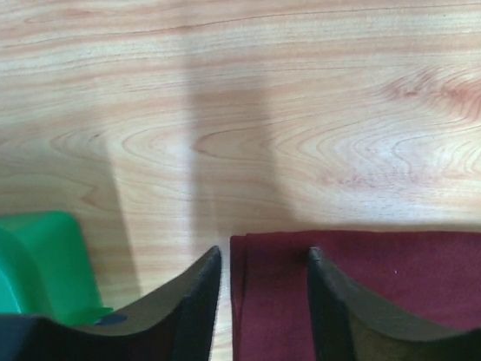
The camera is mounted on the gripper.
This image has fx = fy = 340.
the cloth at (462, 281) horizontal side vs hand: right
